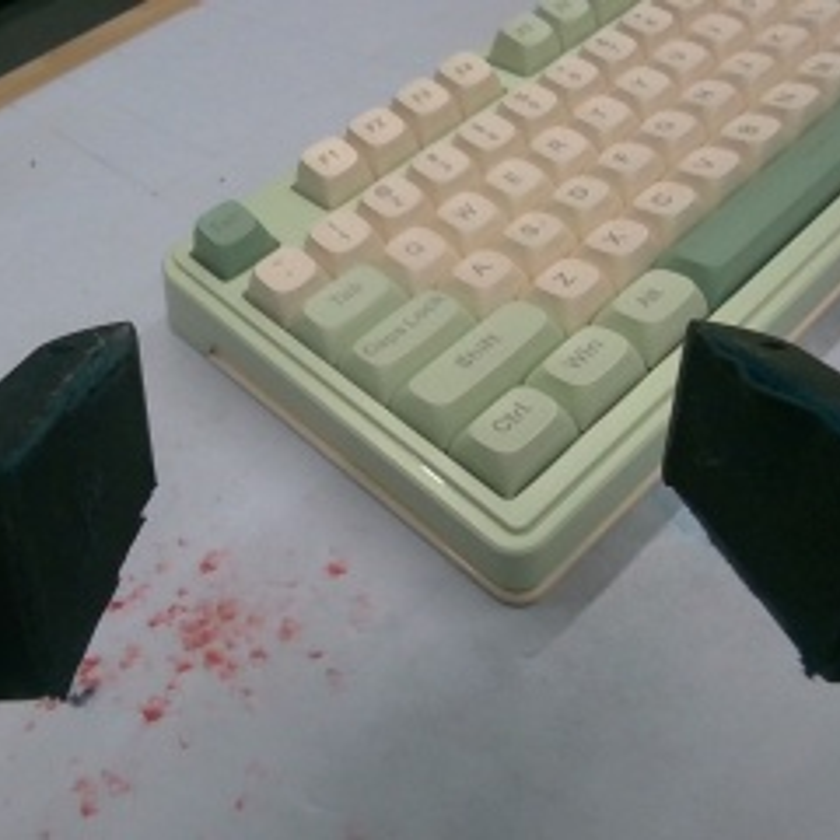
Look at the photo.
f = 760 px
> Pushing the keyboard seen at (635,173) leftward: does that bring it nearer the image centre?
yes
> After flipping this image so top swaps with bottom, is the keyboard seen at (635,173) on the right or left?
right
